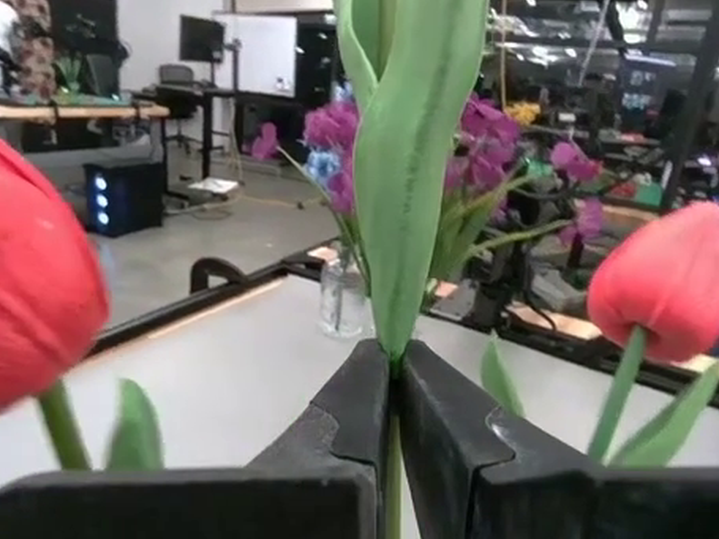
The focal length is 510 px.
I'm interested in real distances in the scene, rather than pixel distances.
Q1. need distance point <282, 79> to point <32, 531>
A1. approx. 584 cm

Q2. does point <337, 261> sit closer to the lens than point <523, 32> does
A2. yes

Q3. Depth of point <76, 46> from the viewer?
A3. approx. 365 cm

Q4. Check which of point <282, 79> and point <212, 94> is farther from the camera.
A4. point <282, 79>

Q5. I'd like to know how much farther point <94, 57> is than point <32, 531> from where the camera is.
A5. approx. 376 cm

